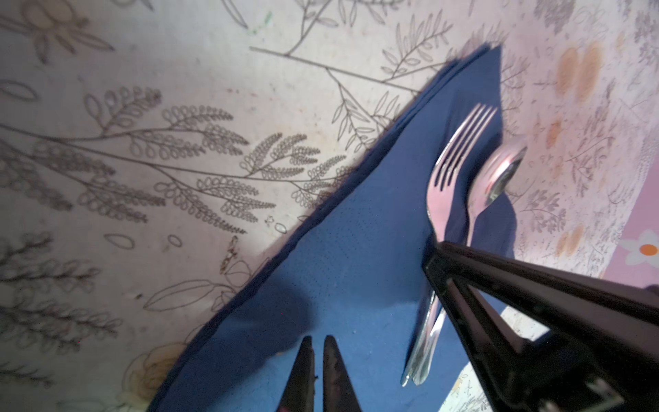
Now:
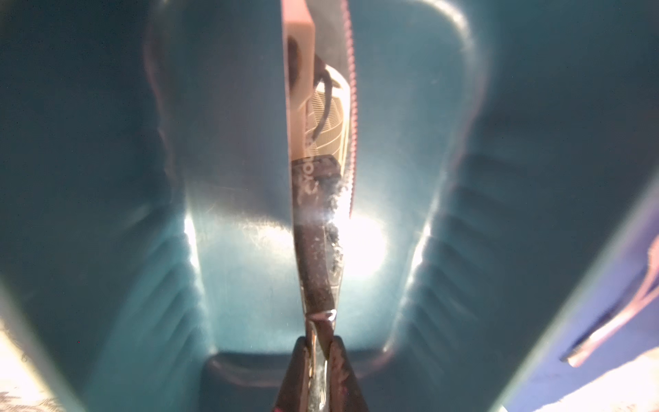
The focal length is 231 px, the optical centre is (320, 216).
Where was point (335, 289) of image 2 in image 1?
moved
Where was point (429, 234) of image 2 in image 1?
out of view
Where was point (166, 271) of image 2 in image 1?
out of view
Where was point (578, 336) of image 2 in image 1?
[409, 347]
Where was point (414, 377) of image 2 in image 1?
out of view
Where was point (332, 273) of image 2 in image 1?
moved
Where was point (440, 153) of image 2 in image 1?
out of view
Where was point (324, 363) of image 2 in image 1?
moved
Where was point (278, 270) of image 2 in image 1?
out of view
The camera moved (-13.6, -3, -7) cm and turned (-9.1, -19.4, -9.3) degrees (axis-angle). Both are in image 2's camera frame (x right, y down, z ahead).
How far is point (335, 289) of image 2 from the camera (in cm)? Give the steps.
Same point in image 1: it moved, so can't triangulate
Depth by eye ~ 7.3 cm
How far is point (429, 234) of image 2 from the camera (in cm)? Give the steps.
Same point in image 1: out of view, so can't triangulate
Depth by eye ~ 13.5 cm
